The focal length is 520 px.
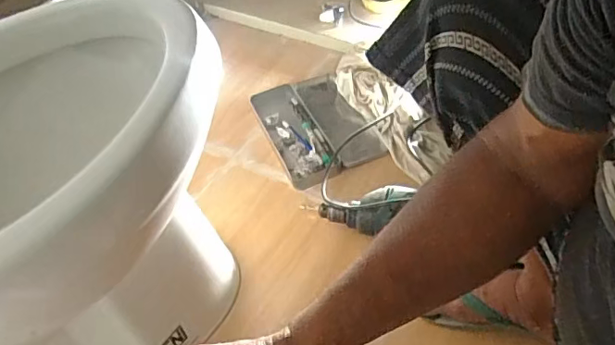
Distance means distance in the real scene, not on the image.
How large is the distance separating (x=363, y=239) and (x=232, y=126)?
384mm

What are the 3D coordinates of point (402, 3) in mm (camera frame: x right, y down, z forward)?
(235, -419, 1244)

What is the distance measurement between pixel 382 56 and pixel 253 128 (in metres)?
0.507

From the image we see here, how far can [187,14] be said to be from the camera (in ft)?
1.919

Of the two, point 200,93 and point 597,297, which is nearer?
point 597,297

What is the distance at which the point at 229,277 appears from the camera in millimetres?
801

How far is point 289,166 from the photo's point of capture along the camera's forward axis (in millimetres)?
945

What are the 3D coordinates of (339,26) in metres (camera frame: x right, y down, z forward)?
(0.076, -0.346, 1.199)

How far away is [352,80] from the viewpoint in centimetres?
105.2

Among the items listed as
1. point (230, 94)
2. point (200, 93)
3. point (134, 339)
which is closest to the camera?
point (200, 93)

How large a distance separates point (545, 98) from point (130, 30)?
0.484 metres

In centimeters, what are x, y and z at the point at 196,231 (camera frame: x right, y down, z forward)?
(-15.4, 8.2, 73.8)

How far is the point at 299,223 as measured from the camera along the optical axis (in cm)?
87.2

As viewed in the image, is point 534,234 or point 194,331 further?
point 194,331

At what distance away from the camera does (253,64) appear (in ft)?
3.852

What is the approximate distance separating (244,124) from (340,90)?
0.208 meters

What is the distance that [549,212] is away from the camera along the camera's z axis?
0.408 meters

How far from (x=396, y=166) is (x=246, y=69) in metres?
0.441

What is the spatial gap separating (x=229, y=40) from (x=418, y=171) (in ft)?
2.065

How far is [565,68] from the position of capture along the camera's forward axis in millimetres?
296

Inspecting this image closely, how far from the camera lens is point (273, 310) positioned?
2.613ft

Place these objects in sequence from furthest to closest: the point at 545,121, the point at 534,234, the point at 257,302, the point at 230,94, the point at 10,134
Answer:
the point at 230,94
the point at 257,302
the point at 10,134
the point at 534,234
the point at 545,121

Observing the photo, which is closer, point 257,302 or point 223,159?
point 257,302
